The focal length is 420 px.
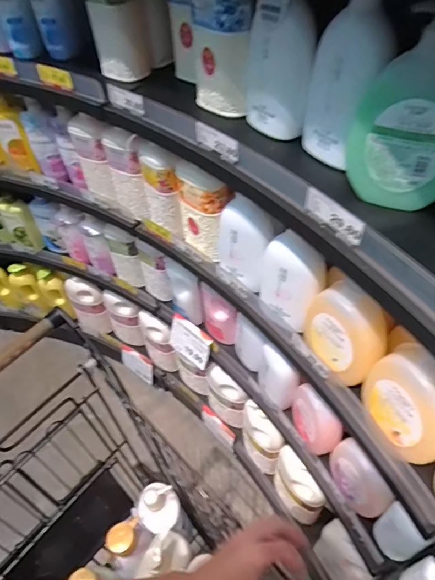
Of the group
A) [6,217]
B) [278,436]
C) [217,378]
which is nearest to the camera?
[278,436]

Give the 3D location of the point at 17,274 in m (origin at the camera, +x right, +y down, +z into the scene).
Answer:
(-0.755, -0.060, 1.572)

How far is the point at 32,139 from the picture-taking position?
108.3cm

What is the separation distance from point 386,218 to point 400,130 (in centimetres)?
12.0

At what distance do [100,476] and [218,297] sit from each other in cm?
48.5

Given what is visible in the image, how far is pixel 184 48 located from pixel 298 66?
0.339 meters

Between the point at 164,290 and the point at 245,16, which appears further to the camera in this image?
the point at 164,290

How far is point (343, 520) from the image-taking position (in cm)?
89.0

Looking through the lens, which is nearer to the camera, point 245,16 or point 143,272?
point 245,16

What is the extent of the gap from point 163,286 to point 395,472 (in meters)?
0.806

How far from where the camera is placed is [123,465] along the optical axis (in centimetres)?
82.4

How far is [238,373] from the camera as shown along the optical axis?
114.2cm

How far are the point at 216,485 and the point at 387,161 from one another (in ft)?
4.076

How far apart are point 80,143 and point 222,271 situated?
18.43 inches

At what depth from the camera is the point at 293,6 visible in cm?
54.2

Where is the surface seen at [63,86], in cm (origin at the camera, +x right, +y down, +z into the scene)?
(-32.3, -42.6, 86.7)

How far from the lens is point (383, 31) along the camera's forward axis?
0.499 metres

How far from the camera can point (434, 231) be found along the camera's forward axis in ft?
1.728

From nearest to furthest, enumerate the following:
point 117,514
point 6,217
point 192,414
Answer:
point 117,514 → point 6,217 → point 192,414

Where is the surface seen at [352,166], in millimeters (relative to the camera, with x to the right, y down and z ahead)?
(174, -160, 544)

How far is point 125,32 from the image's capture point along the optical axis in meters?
0.815

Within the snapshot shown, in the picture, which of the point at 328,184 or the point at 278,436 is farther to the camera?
the point at 278,436

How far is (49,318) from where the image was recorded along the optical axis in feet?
2.378
